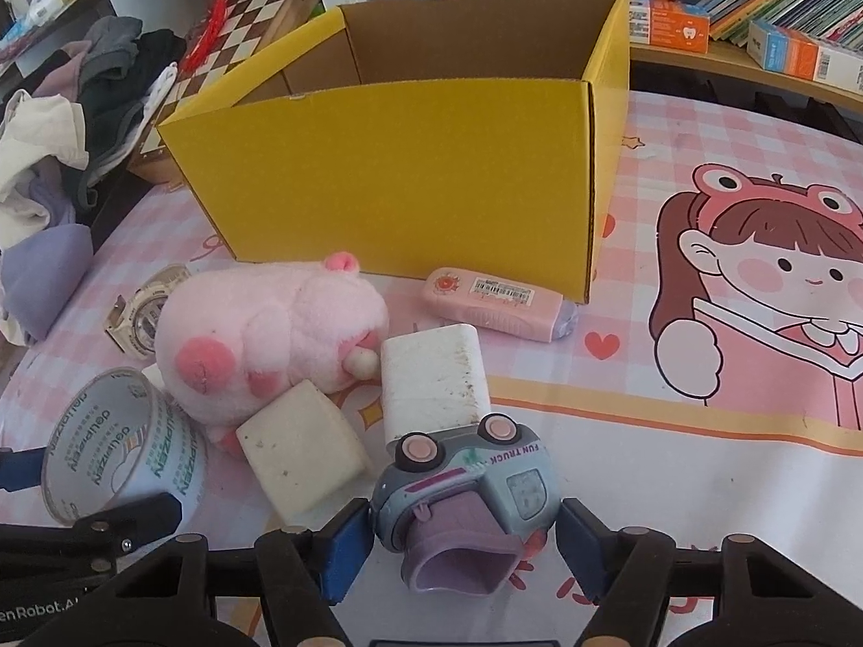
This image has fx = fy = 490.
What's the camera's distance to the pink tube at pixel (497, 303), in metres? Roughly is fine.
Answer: 0.22 metres.
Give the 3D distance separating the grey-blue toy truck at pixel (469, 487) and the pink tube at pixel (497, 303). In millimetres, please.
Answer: Looks like 118 millimetres.
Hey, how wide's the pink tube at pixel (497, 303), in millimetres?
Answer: About 26 millimetres.
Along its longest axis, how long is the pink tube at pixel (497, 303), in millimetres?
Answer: About 75 millimetres.
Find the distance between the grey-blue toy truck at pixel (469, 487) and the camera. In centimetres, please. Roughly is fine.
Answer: Close to 13 centimetres.
